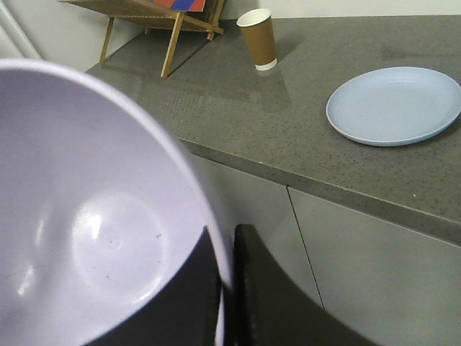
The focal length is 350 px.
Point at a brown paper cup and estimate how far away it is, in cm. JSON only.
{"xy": [257, 40], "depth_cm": 87.5}
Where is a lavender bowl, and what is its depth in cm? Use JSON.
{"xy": [86, 215], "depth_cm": 16.2}
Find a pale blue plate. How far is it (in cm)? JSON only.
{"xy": [394, 106], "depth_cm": 66.1}
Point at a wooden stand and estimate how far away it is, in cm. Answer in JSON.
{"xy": [163, 19], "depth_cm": 111.7}
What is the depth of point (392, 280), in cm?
67.5
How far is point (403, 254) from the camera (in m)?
0.598
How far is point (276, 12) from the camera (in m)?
1.159
